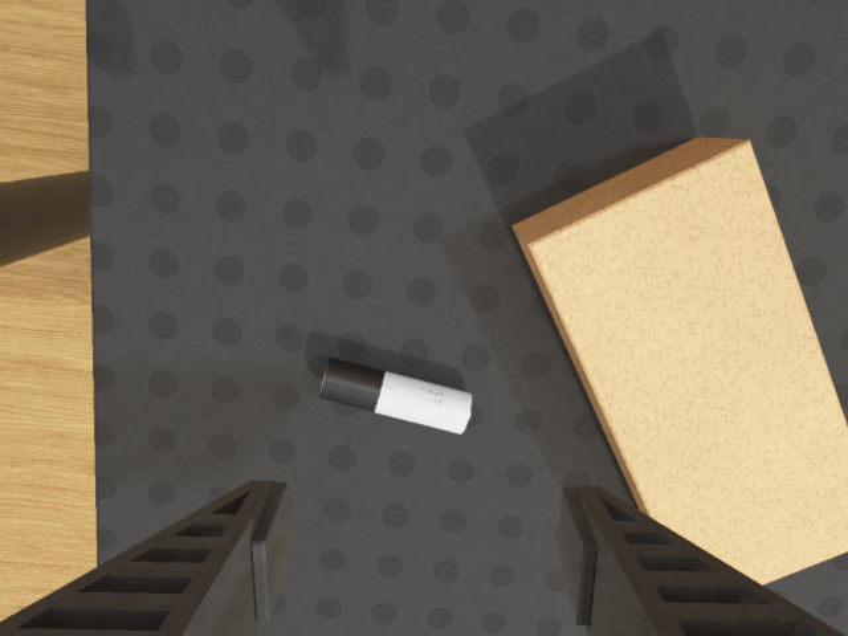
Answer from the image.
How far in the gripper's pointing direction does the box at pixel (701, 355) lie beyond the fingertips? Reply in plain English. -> 7.5 centimetres along the approach axis.
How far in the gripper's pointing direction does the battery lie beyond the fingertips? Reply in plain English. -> 9.6 centimetres along the approach axis.
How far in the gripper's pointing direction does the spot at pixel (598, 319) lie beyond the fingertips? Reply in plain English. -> 7.4 centimetres along the approach axis.
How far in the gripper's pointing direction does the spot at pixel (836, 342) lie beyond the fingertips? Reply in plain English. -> 11.2 centimetres along the approach axis.
